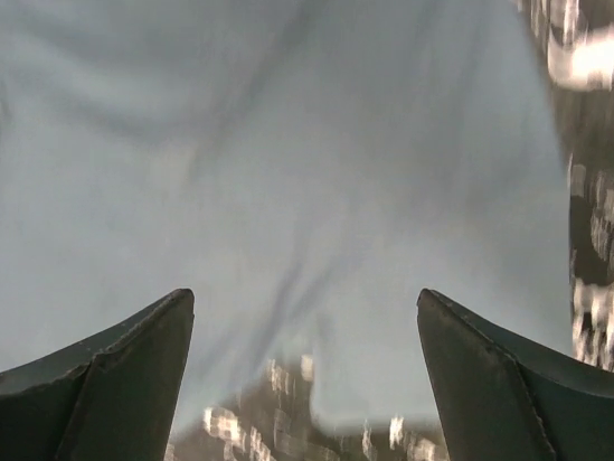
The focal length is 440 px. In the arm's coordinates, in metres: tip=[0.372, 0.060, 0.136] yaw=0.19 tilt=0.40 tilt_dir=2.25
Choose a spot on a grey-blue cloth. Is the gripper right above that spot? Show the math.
Grey-blue cloth: pixel (305, 148)
Where the gripper would land: (346, 171)
Error right in the picture ≈ -0.023 m
Error up in the picture ≈ 0.013 m
Picture right, in the arm's axes = (cos(yaw), sin(yaw)) = (cos(0.19), sin(0.19)) = (0.982, 0.189)
Picture up, in the arm's axes = (-sin(yaw), cos(yaw)) = (-0.189, 0.982)
Move = error right × picture right + error up × picture up = -0.023 × (0.982, 0.189) + 0.013 × (-0.189, 0.982) = (-0.025, 0.008) m
Goal = tip + move = (0.372, 0.060) + (-0.025, 0.008) = (0.347, 0.068) m
Length of the move = √((-0.025)² + 0.008²) = 0.026 m
Lined up (within 0.02 m)? 0.026 ≥ 0.02, so no
